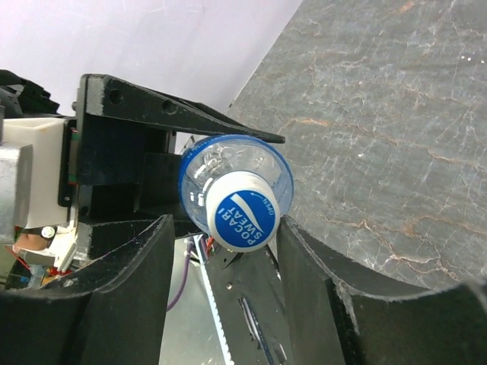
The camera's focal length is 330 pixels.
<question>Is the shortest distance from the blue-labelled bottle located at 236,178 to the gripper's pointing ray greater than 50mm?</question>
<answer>No</answer>
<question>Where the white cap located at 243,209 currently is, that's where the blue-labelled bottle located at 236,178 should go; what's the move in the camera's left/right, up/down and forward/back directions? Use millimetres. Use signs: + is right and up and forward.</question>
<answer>[3, -12, -6]</answer>
